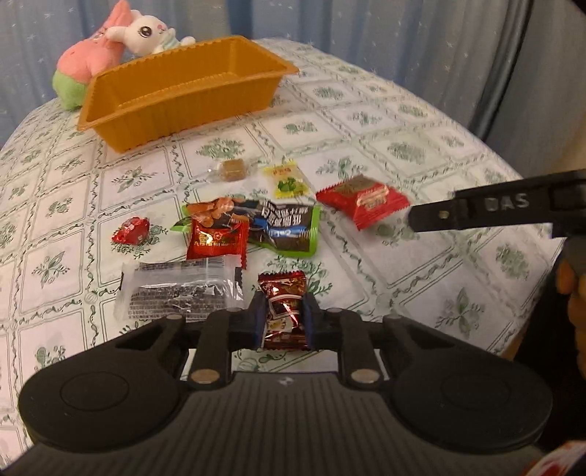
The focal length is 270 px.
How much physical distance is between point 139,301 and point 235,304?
0.213 ft

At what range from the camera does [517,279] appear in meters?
0.19

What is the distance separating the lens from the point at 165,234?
0.692 feet

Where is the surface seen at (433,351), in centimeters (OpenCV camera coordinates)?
(4.3, 3.4, 6.5)

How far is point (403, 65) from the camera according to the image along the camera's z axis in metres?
0.83

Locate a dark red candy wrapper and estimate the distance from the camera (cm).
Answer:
(284, 307), 14.1 cm

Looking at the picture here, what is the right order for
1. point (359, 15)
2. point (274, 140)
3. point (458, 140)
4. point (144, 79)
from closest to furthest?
point (274, 140) < point (458, 140) < point (144, 79) < point (359, 15)

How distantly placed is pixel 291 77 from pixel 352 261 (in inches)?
14.48

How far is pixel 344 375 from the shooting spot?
62 mm

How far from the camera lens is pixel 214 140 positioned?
0.29 metres

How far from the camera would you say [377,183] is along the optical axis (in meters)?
0.20

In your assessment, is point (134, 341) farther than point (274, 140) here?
No

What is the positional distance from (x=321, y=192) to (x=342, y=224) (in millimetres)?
33

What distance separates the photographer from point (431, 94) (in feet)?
3.25

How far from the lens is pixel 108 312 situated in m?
0.17

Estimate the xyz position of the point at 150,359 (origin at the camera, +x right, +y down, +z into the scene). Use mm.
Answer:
(-37, 35, 62)

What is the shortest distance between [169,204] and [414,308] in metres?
0.22

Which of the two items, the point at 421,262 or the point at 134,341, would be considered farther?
the point at 421,262
